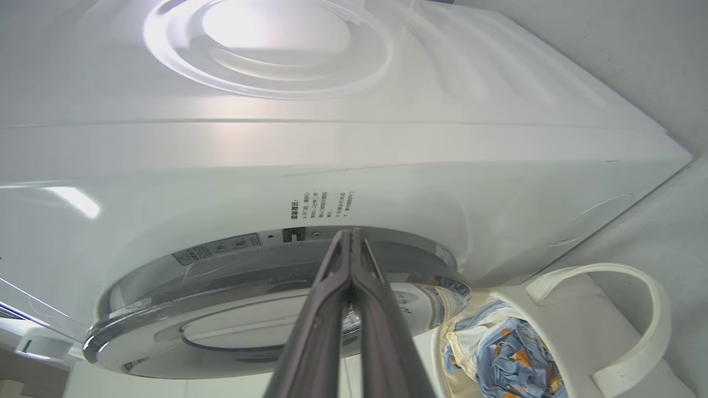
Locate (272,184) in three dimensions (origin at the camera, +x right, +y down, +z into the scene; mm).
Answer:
(-54, -8, 184)

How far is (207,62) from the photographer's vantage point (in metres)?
0.249

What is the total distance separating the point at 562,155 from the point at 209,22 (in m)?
0.400

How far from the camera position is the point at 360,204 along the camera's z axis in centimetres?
21.7

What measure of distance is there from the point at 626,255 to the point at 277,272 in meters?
0.508

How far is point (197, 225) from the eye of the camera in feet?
0.655

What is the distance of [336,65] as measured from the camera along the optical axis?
29.7 centimetres

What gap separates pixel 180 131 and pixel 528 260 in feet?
1.521

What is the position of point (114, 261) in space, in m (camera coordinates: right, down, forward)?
(-0.194, 0.053, 0.217)

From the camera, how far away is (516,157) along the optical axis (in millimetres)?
232

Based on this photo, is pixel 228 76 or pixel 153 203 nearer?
pixel 153 203

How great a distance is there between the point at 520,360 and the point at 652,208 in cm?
28.6

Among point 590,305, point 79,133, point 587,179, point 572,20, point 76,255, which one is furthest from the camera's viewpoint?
point 572,20

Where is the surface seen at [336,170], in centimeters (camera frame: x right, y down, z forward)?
(-1.1, -1.9, 19.2)

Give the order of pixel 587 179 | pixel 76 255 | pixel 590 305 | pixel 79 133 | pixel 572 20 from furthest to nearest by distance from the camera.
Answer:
1. pixel 572 20
2. pixel 590 305
3. pixel 587 179
4. pixel 76 255
5. pixel 79 133

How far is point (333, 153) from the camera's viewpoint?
0.661 feet

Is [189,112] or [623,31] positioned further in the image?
[623,31]

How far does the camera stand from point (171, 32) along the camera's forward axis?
0.274 m

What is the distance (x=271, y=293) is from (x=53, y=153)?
15.7 centimetres

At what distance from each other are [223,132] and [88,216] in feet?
0.341

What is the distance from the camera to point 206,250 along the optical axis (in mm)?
225

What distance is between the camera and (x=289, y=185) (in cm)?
18.8
